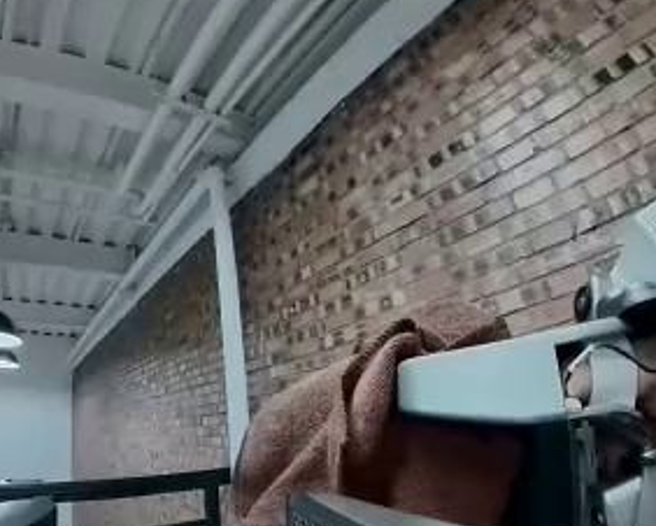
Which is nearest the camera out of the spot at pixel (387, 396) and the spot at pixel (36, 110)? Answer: The spot at pixel (387, 396).
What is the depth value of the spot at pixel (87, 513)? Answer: 321 centimeters.
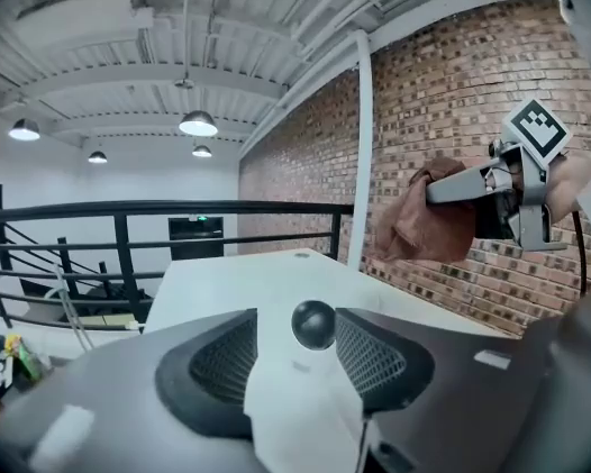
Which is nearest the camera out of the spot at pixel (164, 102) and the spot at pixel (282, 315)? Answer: The spot at pixel (282, 315).
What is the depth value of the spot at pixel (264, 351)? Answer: 24 centimeters.
